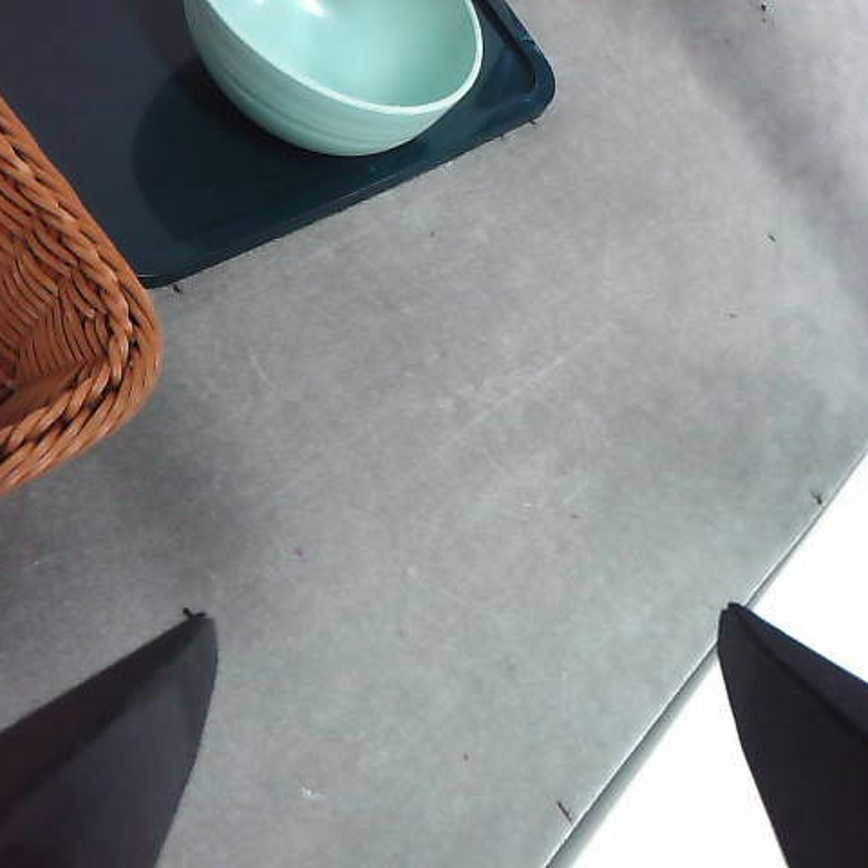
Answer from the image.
Q: Horizontal and vertical move so the jaws point at the wicker basket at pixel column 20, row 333? Answer in mm. Reply in plain English.
A: Shift it 142 mm to the left and 10 mm up.
Q: How much further along its pointing direction must the tool tip go to reach the level of the wicker basket? Answer in mm. Reply in plain English.
A: 148 mm ahead.
Q: How far back from the lens is the teal bowl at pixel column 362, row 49? Answer in mm. Reply in plain English.
A: It's about 379 mm away.
Q: You're looking through the wrist camera. How would you move to aim straight at the teal bowl? Answer in mm. Reply in plain English.
A: 51 mm to the left and 104 mm up, then it's aligned.
